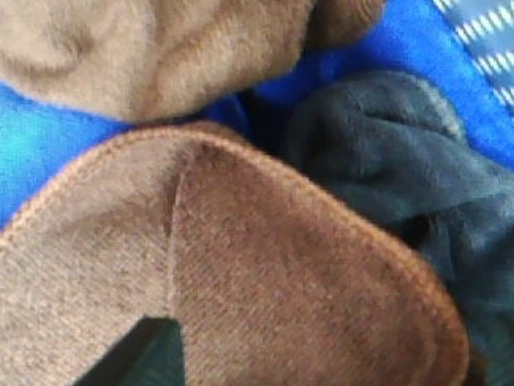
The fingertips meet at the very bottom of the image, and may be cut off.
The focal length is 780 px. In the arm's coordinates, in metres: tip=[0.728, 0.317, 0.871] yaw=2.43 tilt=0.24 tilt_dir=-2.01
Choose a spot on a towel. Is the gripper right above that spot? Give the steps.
Towel: at (272, 272)
Spot straight below the gripper: (340, 295)
Offset right in the image ≈ -0.015 m
Offset up in the image ≈ 0.003 m
Image right, in the arm's axes = (cos(yaw), sin(yaw)) = (cos(2.43), sin(2.43)) = (-0.757, 0.653)
Image up, in the arm's axes = (-sin(yaw), cos(yaw)) = (-0.653, -0.757)
Move = offset right × image right + offset up × image up = -0.015 × (-0.757, 0.653) + 0.003 × (-0.653, -0.757) = (0.009, -0.012) m
New position = tip + move = (0.728, 0.317) + (0.009, -0.012) = (0.737, 0.305) m
Distance to move = √(0.009² + (-0.012)²) = 0.015 m
Lined up (within 0.02 m)? 0.015 < 0.02, so yes
